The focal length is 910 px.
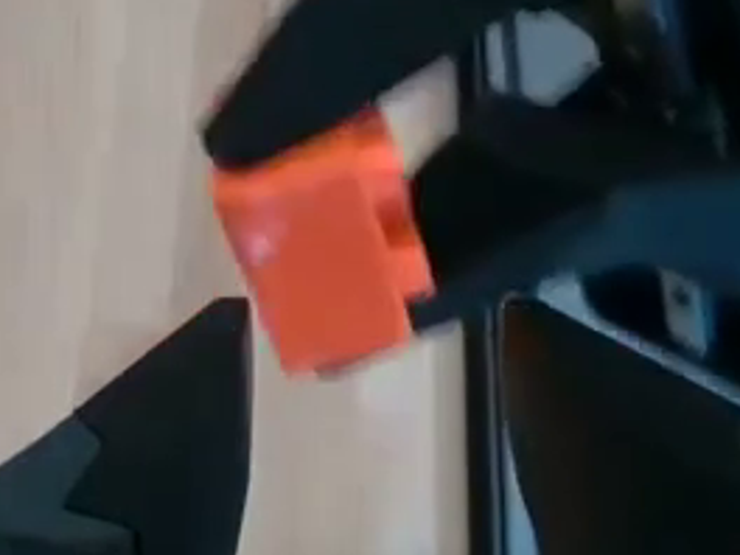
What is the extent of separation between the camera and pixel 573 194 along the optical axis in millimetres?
155

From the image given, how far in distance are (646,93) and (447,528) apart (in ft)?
1.558

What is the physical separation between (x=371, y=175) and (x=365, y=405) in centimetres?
46.9

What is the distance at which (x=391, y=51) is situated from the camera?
121mm

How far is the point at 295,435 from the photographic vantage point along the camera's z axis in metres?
0.534

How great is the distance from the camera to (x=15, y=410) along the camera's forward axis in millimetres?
415

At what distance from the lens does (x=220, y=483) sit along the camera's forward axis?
95 millimetres

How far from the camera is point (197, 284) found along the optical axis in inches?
19.89

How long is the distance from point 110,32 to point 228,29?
0.088 m

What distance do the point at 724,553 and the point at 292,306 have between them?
7.1 cm

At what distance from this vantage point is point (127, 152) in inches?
19.20

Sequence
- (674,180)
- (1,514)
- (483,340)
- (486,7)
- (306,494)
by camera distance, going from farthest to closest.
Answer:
(483,340)
(306,494)
(674,180)
(486,7)
(1,514)

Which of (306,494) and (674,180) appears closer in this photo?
(674,180)

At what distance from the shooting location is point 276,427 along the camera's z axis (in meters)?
0.525

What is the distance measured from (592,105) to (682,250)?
0.119 feet

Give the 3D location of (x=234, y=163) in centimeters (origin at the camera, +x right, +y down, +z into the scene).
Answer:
(-1.8, -1.5, 12.0)

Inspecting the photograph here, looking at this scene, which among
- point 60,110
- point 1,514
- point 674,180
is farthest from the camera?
point 60,110

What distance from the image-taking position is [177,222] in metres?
0.504

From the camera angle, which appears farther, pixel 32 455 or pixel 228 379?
pixel 228 379

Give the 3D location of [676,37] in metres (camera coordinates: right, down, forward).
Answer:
(0.055, -0.044, 0.168)

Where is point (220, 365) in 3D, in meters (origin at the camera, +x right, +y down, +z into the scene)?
(-0.015, 0.008, 0.088)

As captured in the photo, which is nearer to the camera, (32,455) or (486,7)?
(32,455)
